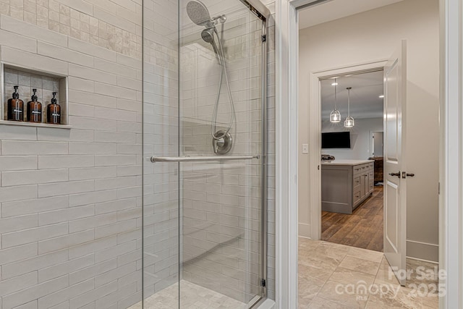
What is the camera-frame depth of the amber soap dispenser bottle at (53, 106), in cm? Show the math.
Opposite edges: (53, 91), (53, 124)
Physical size across the line of sight ≈ 19.0 cm
Size in the image = 124 - 91 = 33 px
Focal length ≈ 250 px
Distance from the camera = focal length × physical size / size in the image = 250 × 19.0 / 33 = 143.9 cm
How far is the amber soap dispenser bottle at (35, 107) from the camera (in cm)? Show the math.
Opposite edges: (34, 88), (34, 122)
Physical size across the line of sight ≈ 19.1 cm
Size in the image = 122 - 88 = 34 px
Distance from the camera = focal length × physical size / size in the image = 250 × 19.1 / 34 = 140.4 cm
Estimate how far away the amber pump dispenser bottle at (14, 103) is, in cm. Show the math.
Opposite edges: (15, 85), (15, 121)
Physical size across the line of sight ≈ 18.9 cm
Size in the image = 121 - 85 = 36 px
Distance from the camera = focal length × physical size / size in the image = 250 × 18.9 / 36 = 131.2 cm
